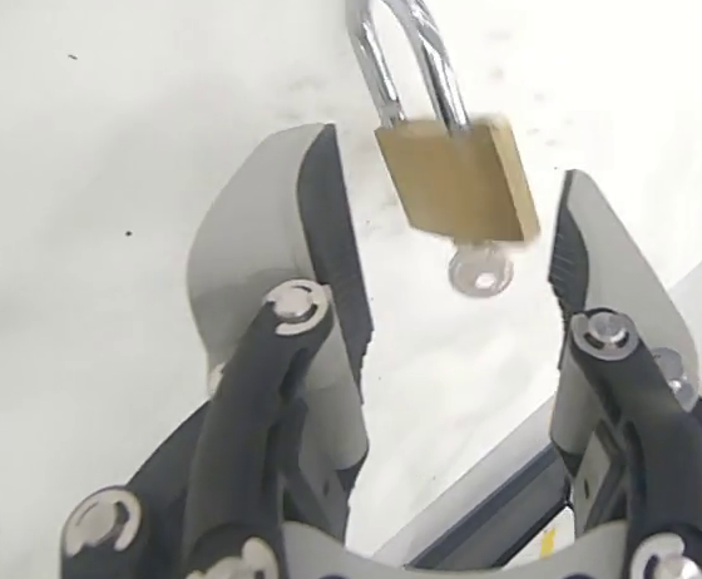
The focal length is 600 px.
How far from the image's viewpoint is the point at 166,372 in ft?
0.60

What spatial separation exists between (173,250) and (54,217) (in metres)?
0.03

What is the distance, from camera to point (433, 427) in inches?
11.74

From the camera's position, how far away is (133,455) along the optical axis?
0.628ft

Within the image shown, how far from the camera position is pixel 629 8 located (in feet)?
0.73

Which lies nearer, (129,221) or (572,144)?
(129,221)

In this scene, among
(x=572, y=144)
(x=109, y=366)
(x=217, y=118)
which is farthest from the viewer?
(x=572, y=144)

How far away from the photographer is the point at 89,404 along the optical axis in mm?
173

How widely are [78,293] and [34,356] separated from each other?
1.8 cm

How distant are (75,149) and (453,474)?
273 mm

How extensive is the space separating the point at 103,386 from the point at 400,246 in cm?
9.7

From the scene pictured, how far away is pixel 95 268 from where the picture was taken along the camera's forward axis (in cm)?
15.2

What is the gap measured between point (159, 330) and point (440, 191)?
83 millimetres

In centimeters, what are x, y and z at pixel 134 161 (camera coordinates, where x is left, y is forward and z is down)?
(4.8, 14.3, -2.9)

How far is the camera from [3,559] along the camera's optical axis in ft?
0.60

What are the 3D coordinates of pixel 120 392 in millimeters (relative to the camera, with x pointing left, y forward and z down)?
(60, 176, 26)

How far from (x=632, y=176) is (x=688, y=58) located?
2.73 inches

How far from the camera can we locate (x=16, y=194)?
0.13m

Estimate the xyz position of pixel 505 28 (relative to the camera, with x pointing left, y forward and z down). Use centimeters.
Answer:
(-5.1, 18.6, -8.7)

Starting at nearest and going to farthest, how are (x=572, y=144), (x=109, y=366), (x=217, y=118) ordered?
(x=217, y=118), (x=109, y=366), (x=572, y=144)

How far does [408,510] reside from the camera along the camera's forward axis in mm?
330
